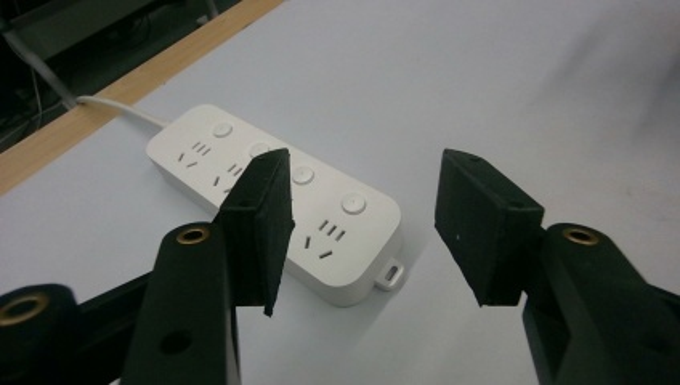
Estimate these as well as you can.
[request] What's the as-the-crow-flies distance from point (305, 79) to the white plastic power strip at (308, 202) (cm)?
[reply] 17.6 centimeters.
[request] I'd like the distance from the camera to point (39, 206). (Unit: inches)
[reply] 11.4 inches.
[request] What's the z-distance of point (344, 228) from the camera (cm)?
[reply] 20.8 centimeters.
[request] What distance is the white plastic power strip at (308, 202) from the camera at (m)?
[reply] 0.222 meters.
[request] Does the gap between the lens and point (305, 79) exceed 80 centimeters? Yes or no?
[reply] No.
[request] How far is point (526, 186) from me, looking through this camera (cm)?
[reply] 24.4 centimeters.
